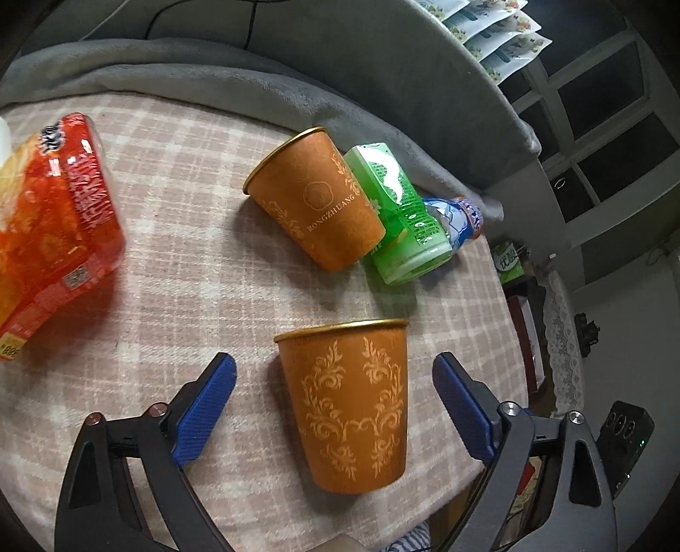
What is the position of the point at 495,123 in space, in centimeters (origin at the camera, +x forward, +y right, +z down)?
(28.0, 23.7, -23.6)

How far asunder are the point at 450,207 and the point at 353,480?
23.1cm

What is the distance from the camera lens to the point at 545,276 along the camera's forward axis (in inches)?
34.27

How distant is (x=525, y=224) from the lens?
56.6cm

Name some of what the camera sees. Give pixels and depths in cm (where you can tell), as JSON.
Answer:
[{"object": "red snack packet", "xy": [60, 221]}, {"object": "grey fleece blanket", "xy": [238, 81], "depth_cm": 17.1}, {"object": "green plastic bottle", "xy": [395, 221], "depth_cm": 18.8}, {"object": "pink plaid blanket", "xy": [179, 272], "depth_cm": 13.3}]

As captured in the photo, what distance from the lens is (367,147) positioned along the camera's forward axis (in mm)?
198

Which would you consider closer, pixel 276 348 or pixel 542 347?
pixel 276 348

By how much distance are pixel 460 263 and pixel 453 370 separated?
27.6 cm

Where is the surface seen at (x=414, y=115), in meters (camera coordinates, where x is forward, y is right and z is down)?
(0.278, 0.102, -0.216)

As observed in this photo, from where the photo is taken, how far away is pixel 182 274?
13.3cm

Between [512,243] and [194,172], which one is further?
[512,243]

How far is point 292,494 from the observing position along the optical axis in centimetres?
11.4

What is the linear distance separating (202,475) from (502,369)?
37.1 centimetres

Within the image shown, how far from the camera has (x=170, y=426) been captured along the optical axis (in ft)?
0.206

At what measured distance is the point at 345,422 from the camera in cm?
10.0

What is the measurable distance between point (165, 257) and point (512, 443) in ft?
0.597

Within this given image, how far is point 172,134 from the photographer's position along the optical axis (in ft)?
0.514
